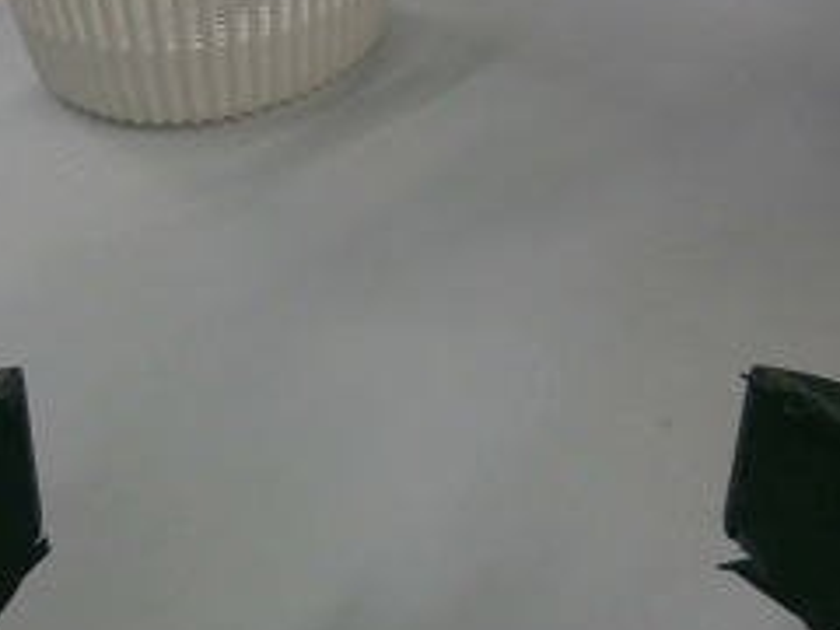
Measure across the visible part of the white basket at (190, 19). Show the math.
True span ~ 13.5 cm
Opposite edges: (19, 24), (383, 24)
Apparent span = 383 - 19 = 364 px
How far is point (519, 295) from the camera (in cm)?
21.7
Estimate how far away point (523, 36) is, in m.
0.328
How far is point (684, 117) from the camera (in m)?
0.280
